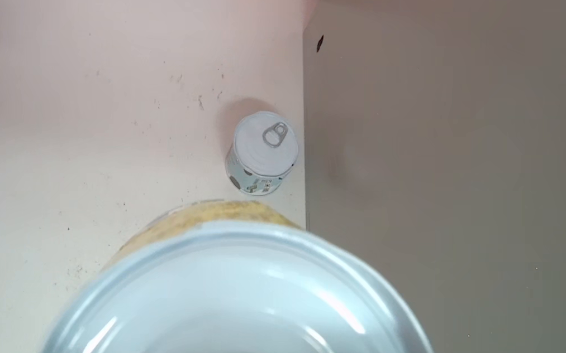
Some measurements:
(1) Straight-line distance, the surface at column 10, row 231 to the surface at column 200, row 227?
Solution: ~40.4 cm.
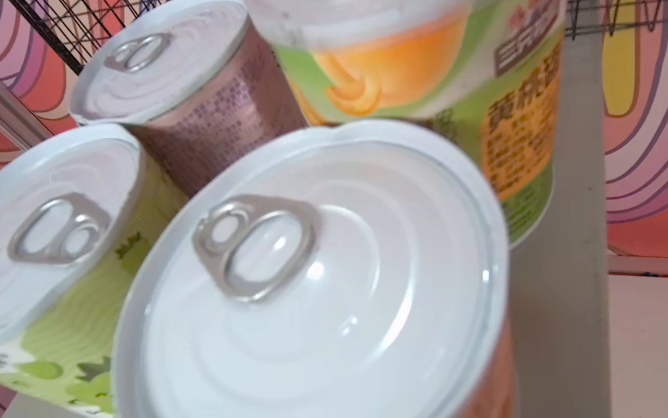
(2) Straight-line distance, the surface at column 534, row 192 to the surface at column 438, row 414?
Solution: ~9.0 cm.
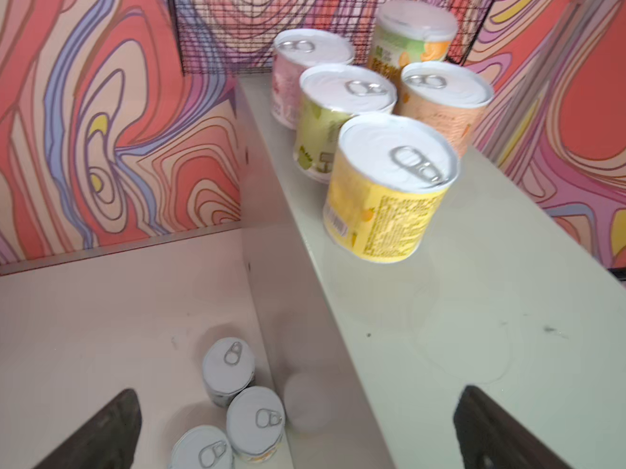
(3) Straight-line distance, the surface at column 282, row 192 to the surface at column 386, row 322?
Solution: ~12.4 cm.
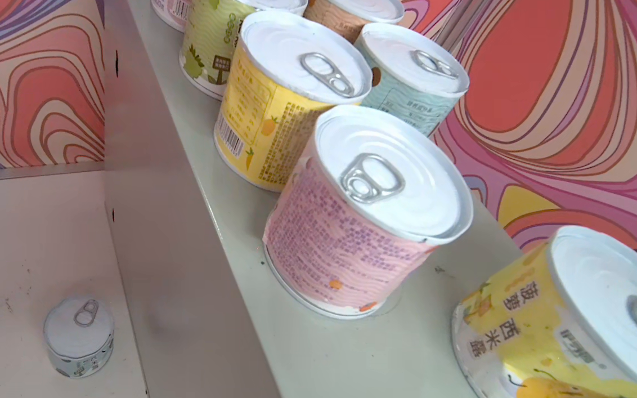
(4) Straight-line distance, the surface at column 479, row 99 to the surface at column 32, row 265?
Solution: ~86.6 cm.
